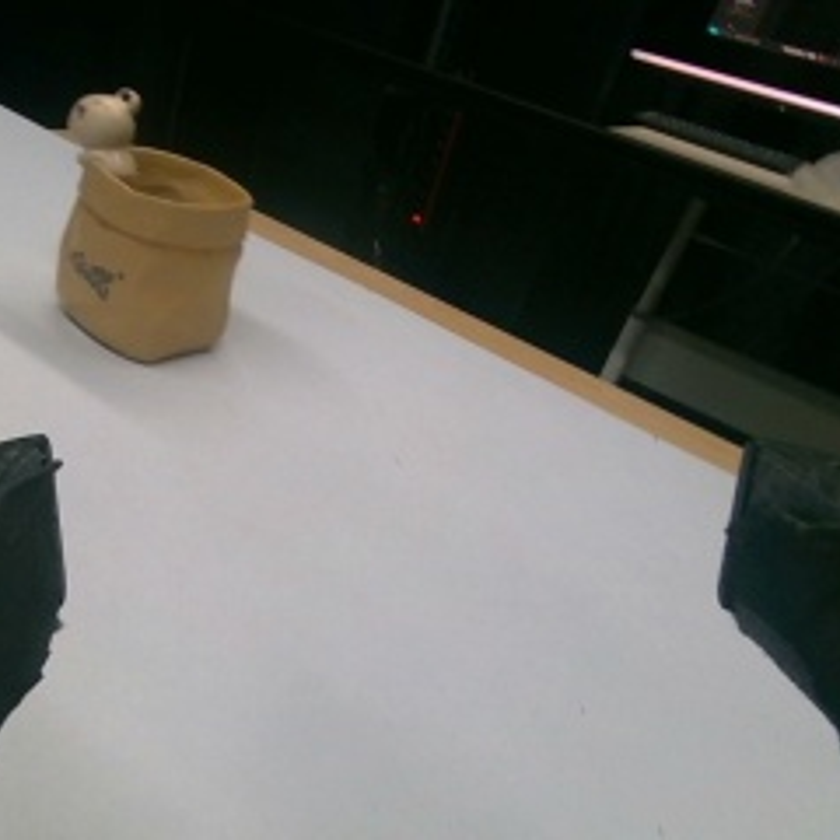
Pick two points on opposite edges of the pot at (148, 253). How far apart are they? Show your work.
Actual size: about 8.1 cm
Opposite edges: (66, 222), (245, 231)
Size in the image = sqrt((245 - 66)^2 + (231 - 222)^2) = 179 px
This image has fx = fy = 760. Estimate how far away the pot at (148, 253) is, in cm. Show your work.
Depth = focal length * actual size / size in the image = 760 * 8.1 / 179 = 34.4 cm
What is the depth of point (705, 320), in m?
1.650
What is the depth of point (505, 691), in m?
0.236
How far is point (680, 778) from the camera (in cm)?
22.5
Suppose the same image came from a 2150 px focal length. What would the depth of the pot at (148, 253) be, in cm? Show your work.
Depth = focal length * actual size / size in the image = 2150 * 8.1 / 179 = 97.3 cm
